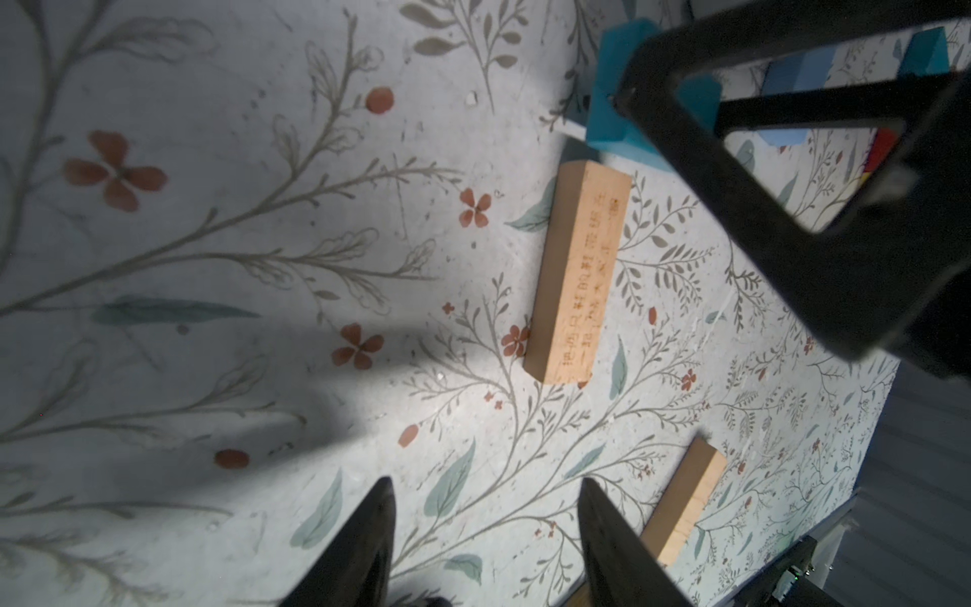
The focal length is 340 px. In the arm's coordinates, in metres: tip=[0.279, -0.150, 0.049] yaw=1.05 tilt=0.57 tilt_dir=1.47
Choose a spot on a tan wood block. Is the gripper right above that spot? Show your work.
Tan wood block: pixel (591, 194)
Spot straight below the gripper: (439, 433)
Error right in the picture ≈ 0.051 m
Error up in the picture ≈ 0.078 m
Picture right, in the arm's axes = (cos(yaw), sin(yaw)) = (cos(1.05), sin(1.05)) = (0.498, 0.867)
Picture up, in the arm's axes = (-sin(yaw), cos(yaw)) = (-0.867, 0.498)
Move = error right · picture right + error up · picture up = 0.051 · (0.498, 0.867) + 0.078 · (-0.867, 0.498) = (-0.042, 0.083) m
Target = tip + move = (0.279, -0.150) + (-0.042, 0.083) = (0.237, -0.067) m
Distance to move = √((-0.042)² + 0.083²) = 0.093 m
Lined up (within 0.02 m)? 0.093 ≥ 0.02, so no
